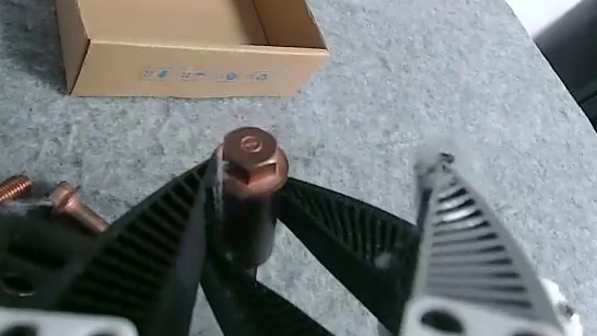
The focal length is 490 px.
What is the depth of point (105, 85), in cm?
26.5
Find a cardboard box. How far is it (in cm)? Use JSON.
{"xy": [180, 2], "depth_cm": 34.7}
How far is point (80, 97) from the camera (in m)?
0.270
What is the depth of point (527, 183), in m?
0.429
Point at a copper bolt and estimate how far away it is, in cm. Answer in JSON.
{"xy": [65, 197], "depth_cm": 22.5}
